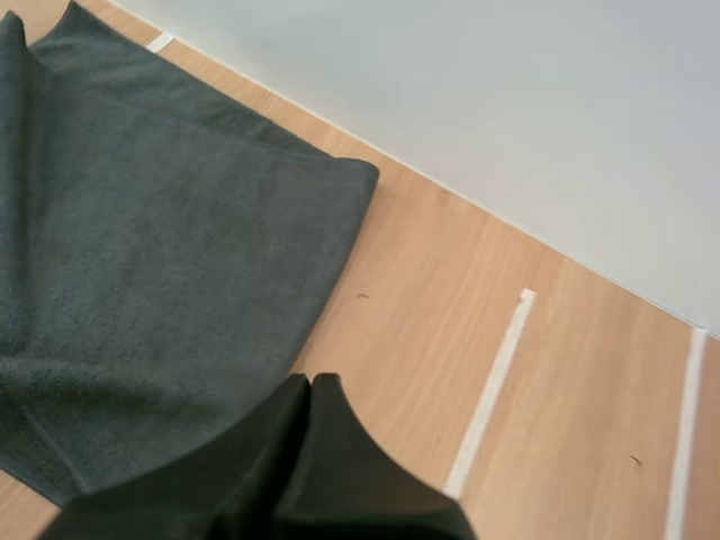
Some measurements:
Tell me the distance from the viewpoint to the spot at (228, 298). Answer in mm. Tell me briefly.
341 mm.
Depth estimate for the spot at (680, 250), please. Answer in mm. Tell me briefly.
Roughly 358 mm.
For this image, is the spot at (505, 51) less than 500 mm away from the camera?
Yes.
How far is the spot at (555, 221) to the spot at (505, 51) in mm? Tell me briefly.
About 164 mm.
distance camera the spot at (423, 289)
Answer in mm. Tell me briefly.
381 mm from the camera.
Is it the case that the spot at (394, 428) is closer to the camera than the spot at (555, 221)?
Yes.
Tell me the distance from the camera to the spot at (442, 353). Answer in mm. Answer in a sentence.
It's 358 mm away.
